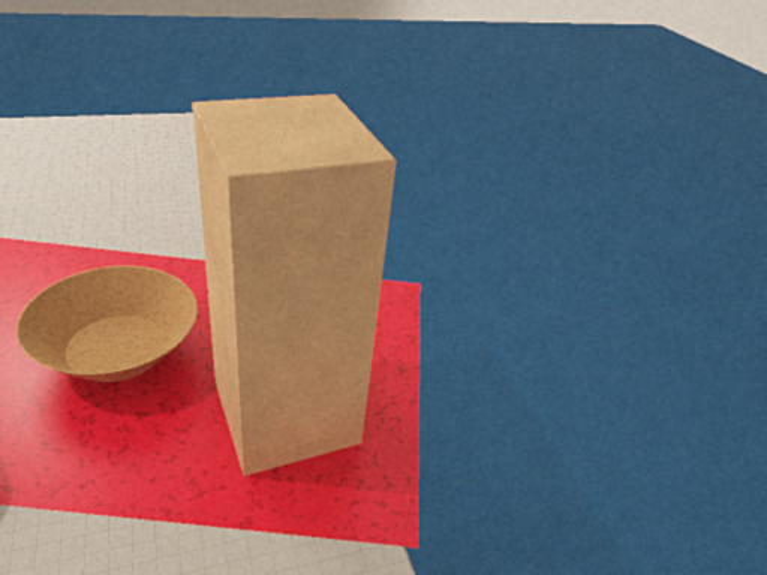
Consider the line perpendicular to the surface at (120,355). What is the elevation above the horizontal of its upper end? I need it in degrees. 90
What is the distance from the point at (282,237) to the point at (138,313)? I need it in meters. 0.28
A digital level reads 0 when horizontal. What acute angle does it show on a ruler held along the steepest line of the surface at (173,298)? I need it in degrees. 53
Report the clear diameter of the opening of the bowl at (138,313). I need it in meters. 0.13
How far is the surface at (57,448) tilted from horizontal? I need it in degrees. 0
